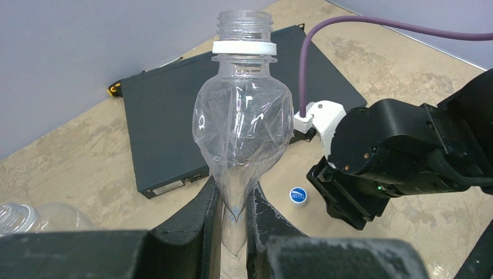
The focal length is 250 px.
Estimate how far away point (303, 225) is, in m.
0.403
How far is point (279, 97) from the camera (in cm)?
11.6
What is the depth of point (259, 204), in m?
0.099
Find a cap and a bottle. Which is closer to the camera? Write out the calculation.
Cap: pixel (298, 197), depth ≈ 41.4 cm
Bottle: pixel (243, 103), depth ≈ 11.0 cm
Comparison: 11.0 < 41.4
Answer: bottle
